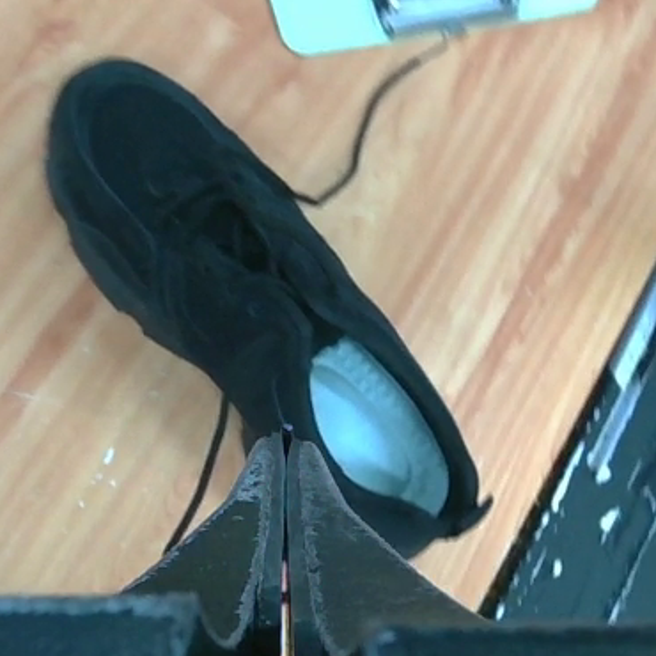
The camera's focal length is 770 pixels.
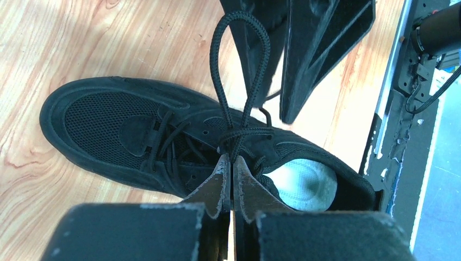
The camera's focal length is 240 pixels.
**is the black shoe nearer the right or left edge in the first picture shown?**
left

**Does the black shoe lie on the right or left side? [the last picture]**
left

